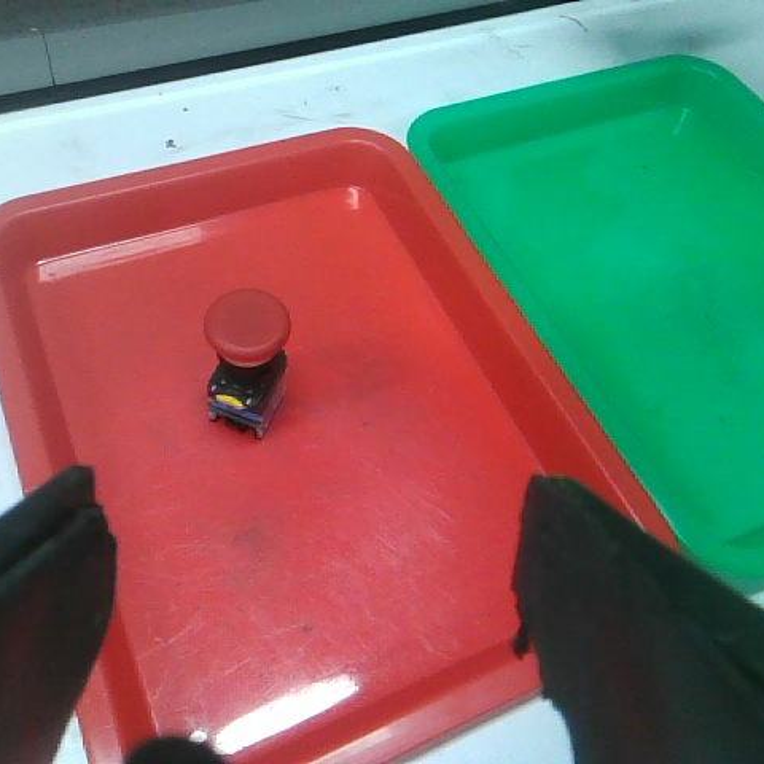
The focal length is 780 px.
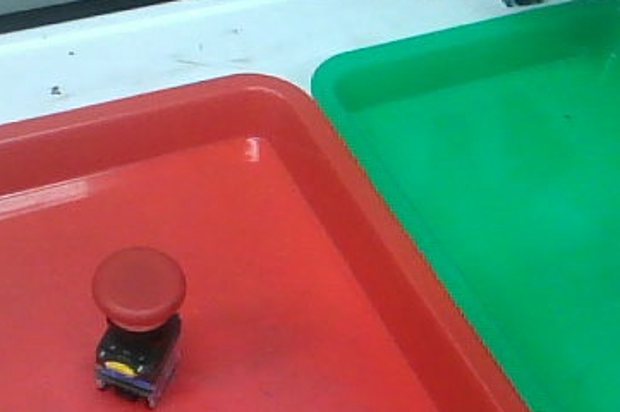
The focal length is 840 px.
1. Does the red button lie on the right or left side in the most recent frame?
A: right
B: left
B: left
